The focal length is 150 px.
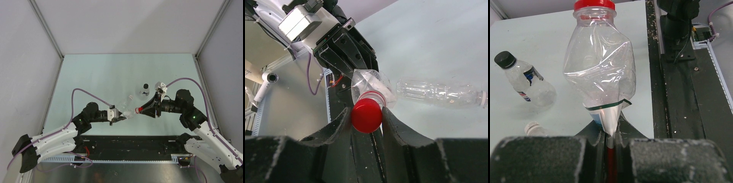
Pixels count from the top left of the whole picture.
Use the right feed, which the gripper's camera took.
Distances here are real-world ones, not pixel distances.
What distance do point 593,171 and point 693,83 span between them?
35.0 centimetres

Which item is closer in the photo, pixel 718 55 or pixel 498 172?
pixel 498 172

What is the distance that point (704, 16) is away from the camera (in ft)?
1.499

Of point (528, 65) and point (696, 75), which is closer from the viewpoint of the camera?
point (528, 65)

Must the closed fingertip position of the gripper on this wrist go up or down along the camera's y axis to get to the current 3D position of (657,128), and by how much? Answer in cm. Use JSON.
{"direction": "down", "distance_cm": 5.6}

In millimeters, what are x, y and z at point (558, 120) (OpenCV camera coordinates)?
(-129, 67, 354)

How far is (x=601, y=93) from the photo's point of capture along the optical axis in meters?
0.089

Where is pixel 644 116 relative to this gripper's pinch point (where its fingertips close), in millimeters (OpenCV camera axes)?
(71, 33, 174)

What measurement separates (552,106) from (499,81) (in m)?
0.233

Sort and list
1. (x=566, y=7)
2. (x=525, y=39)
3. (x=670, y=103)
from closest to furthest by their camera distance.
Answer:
(x=670, y=103), (x=525, y=39), (x=566, y=7)

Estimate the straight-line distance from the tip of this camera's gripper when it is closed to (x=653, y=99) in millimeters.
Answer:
215

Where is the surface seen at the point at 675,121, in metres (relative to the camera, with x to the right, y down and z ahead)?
(0.128, 0.059, 0.300)

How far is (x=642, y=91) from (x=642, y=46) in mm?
155

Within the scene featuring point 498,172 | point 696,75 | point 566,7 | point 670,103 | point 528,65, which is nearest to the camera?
point 498,172

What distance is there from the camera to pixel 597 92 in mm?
89

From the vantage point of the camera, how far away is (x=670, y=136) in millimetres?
289

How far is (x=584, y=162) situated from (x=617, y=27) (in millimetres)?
528

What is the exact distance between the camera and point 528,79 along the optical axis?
0.294 metres

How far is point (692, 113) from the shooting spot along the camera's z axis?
302 mm

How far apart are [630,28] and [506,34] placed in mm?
514

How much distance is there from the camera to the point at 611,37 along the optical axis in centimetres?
10.1

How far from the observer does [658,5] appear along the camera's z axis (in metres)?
0.354

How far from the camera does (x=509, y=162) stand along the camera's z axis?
0.102ft

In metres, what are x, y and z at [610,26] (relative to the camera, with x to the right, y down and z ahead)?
(-0.001, -0.046, 0.105)

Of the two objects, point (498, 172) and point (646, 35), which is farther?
point (646, 35)

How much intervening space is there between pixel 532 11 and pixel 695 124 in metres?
0.821

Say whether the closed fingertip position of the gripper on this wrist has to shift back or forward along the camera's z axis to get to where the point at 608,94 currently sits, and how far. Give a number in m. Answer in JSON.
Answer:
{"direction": "back", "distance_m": 0.060}
